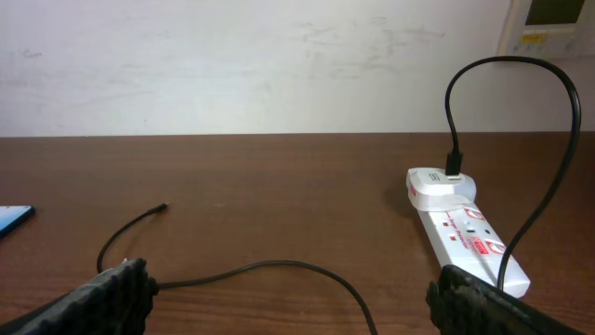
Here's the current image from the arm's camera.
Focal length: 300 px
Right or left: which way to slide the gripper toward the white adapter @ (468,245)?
right
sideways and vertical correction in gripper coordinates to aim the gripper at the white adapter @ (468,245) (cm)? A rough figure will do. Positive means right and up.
17, -13
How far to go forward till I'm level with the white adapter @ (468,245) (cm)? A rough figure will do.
17
